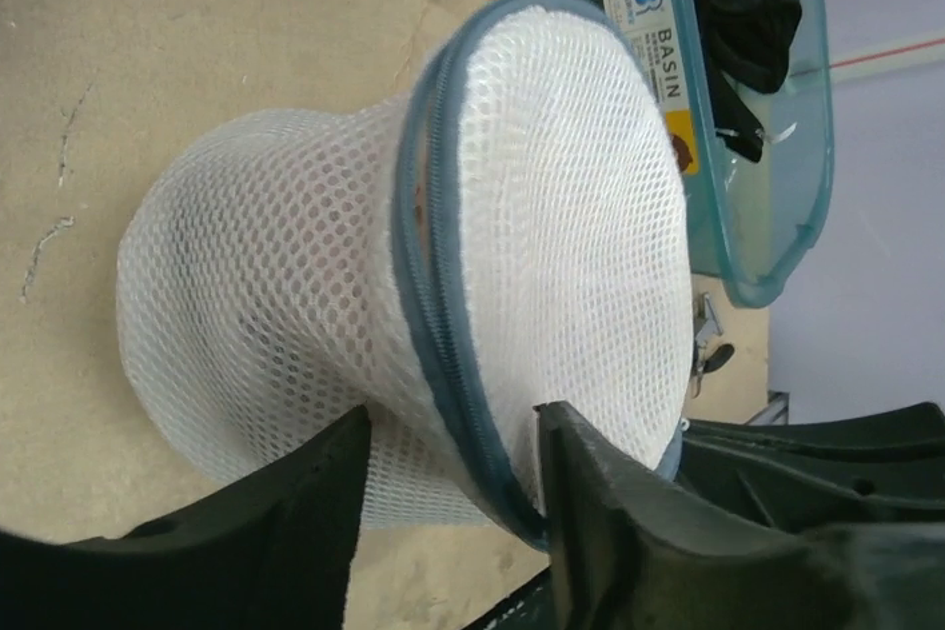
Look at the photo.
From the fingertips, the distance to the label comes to 28.4 centimeters.
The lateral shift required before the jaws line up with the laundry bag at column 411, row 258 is 0.8 centimeters to the left.
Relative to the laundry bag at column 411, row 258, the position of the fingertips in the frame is lower.
